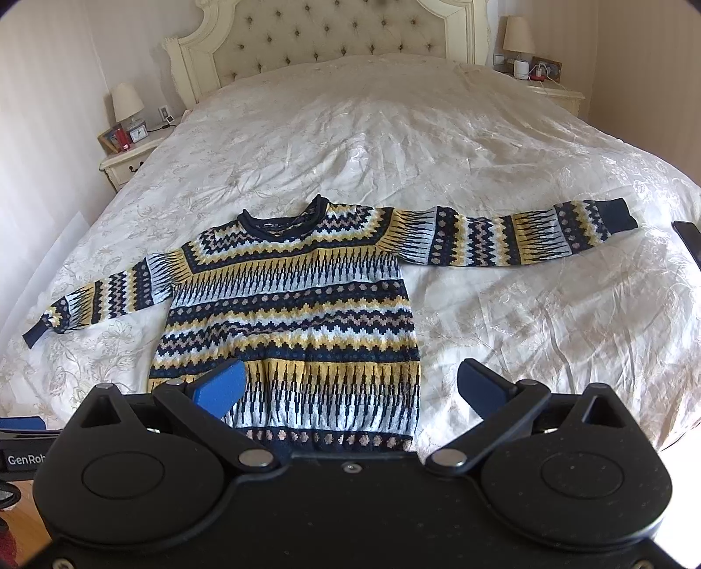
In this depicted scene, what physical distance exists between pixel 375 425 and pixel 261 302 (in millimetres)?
259

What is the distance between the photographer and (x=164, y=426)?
0.077m

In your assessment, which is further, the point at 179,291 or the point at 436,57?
the point at 436,57

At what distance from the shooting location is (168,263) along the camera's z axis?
581 millimetres

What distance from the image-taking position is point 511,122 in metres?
0.881

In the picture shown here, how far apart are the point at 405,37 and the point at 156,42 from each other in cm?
150.4

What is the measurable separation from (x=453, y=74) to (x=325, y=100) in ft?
2.234

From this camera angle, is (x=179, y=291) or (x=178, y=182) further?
(x=178, y=182)

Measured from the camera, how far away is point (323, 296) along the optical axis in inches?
19.17

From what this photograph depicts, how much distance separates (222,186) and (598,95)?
8.057 ft

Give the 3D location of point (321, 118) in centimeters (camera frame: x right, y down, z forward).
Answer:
(-11.7, -59.4, 102.7)

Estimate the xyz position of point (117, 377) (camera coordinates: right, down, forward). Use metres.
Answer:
(-0.374, 0.140, 0.400)

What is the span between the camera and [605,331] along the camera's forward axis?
332 mm

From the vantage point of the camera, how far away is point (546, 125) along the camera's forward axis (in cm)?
78.8

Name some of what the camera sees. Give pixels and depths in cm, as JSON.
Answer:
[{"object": "cream floral bedspread", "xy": [438, 145], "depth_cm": 79.6}, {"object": "knitted sweater", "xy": [298, 315], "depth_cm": 47.1}, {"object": "tufted headboard", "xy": [329, 31], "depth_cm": 136.7}]

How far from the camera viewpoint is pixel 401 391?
373 millimetres

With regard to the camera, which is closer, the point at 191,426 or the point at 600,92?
the point at 191,426

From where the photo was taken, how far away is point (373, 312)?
1.469ft
